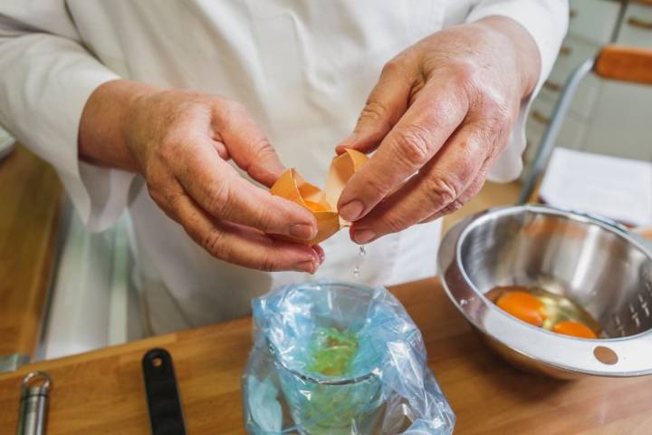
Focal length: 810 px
(1) the depth at the cracked eggshell located at (x=320, y=197)?
Solution: 0.545 meters
(2) From this vantage point, how far off is the egg yolk located at (x=523, y=307)?
Solution: 0.609 meters
(3) So how far away from us is the point at (x=439, y=162) in this picture?
Solution: 0.492 meters
(4) quick q: the point at (x=465, y=167) under 0.27 meters from the cam? Reply YES or NO.
Solution: NO
(5) Distance of the point at (x=213, y=294) from the lens?
Solution: 0.723 meters
(6) Give me the depth of the point at (x=281, y=217).
Solution: 0.479 meters
(7) what is distance between the point at (x=281, y=217) and the cracked eggshell located at (x=320, y=197)
Solution: 0.071 meters
(8) How far apart, point to point, are the point at (x=213, y=294) and the egg yolk located at (x=523, y=307)?
Solution: 0.274 meters
